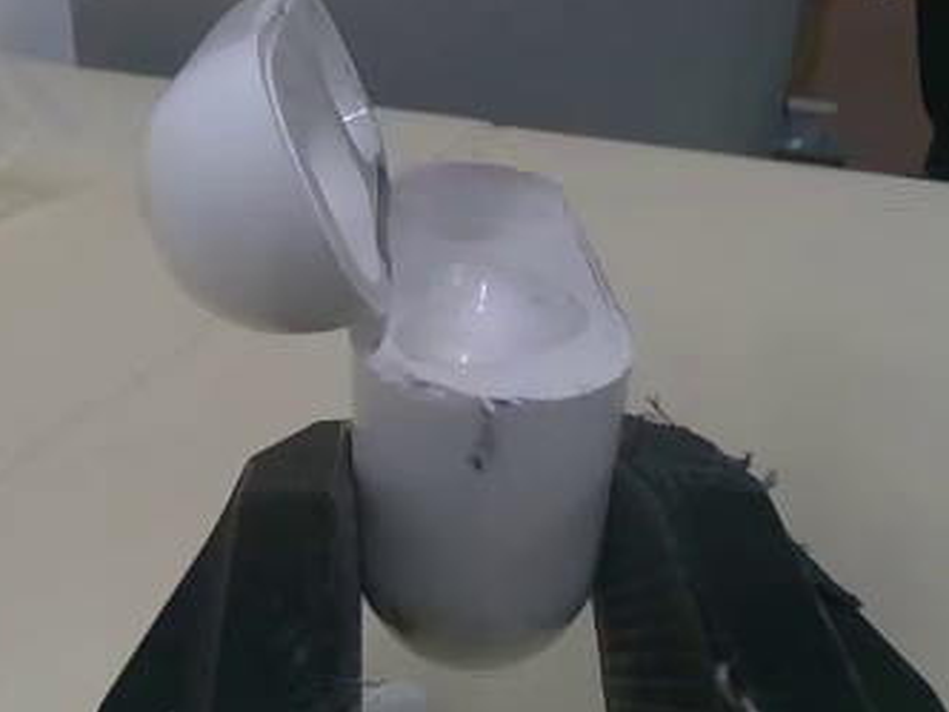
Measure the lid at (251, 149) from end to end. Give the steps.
Physical size ~ 2.2 cm
Opposite edges: (207, 37), (324, 329)
Size in the image = sqrt((324 - 207)**2 + (329 - 37)**2) = 315 px
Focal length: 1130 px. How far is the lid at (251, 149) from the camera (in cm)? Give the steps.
Depth = focal length * physical size / size in the image = 1130 * 2.2 / 315 = 7.9 cm
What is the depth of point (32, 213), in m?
0.516
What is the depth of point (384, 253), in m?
0.084
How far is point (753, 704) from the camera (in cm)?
6.2
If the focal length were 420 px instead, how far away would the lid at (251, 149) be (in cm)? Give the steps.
Depth = focal length * physical size / size in the image = 420 * 2.2 / 315 = 2.9 cm
